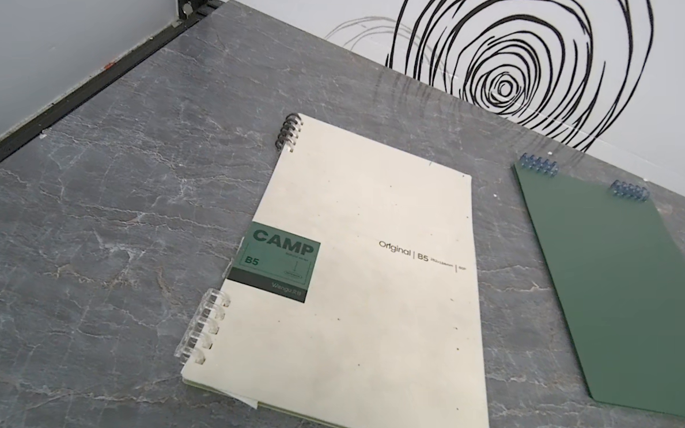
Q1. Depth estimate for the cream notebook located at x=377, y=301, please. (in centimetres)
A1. 27.3

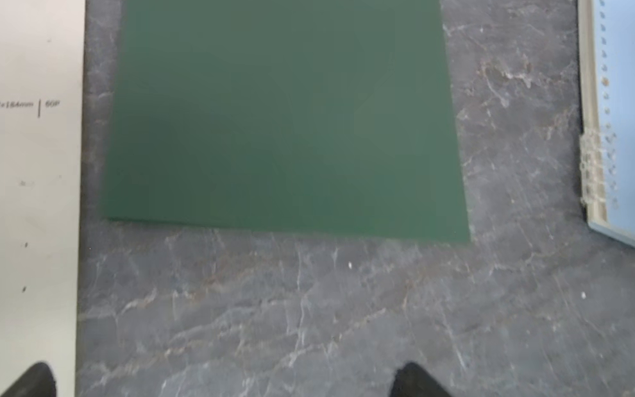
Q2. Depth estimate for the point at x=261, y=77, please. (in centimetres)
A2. 21.9

